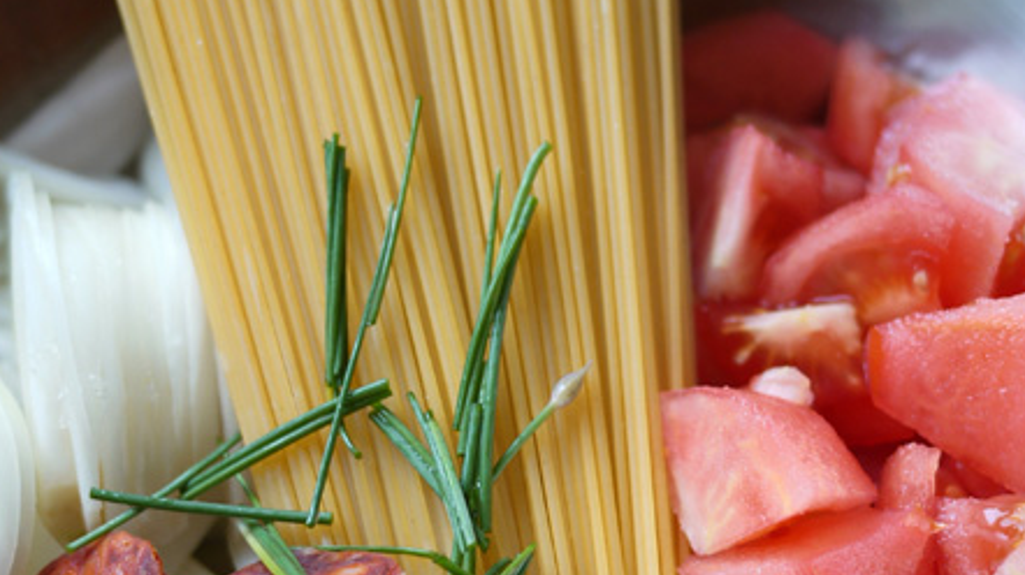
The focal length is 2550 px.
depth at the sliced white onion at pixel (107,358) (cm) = 41.6
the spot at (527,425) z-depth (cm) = 40.1
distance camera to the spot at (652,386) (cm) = 40.1
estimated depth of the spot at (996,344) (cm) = 40.0
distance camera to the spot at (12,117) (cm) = 46.6
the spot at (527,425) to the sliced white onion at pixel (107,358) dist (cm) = 7.1
